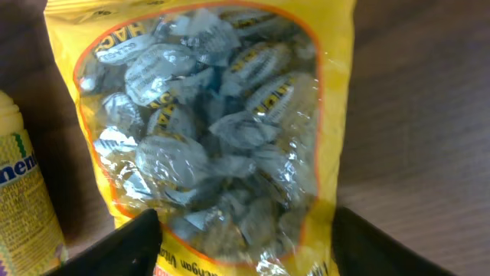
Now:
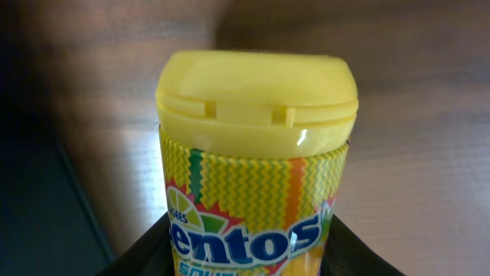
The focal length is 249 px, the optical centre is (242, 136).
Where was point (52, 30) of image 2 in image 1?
out of view
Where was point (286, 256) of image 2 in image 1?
out of view
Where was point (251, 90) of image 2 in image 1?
out of view
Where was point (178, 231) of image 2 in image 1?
on the gripper
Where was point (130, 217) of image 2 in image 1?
out of view
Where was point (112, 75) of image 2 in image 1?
out of view
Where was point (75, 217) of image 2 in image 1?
out of view
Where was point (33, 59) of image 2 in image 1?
out of view
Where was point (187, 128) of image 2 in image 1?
out of view
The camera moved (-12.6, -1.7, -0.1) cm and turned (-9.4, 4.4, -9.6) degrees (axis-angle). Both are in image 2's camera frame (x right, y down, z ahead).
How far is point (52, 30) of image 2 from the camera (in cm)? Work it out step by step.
In image 1: out of view, so can't triangulate
Depth by eye ≈ 10.6 cm
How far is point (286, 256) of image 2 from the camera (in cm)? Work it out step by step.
In image 1: out of view, so can't triangulate
Depth by eye ≈ 6.5 cm
